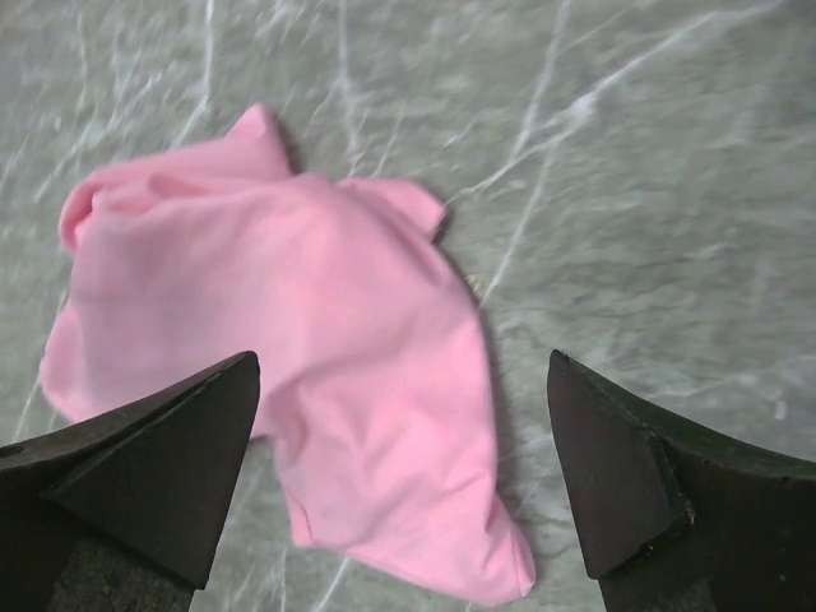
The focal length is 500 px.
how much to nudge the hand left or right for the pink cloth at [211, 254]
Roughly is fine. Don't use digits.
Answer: Left by eleven centimetres
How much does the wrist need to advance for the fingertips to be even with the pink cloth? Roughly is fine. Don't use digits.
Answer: Twelve centimetres
